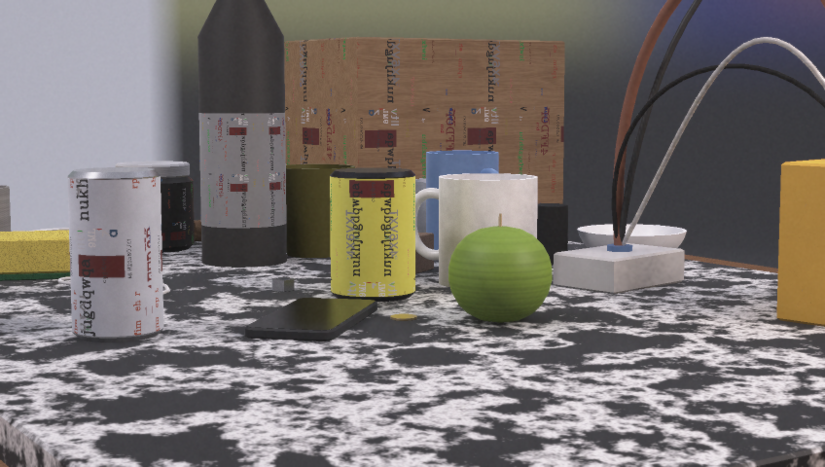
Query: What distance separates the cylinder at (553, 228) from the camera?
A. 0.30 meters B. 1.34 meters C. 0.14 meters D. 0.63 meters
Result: B
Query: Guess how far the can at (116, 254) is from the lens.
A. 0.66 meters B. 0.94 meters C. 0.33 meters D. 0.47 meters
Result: B
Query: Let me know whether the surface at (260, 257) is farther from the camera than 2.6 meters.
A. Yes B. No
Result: B
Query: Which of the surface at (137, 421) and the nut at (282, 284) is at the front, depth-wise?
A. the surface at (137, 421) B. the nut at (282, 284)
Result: A
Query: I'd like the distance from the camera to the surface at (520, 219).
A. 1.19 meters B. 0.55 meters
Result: A
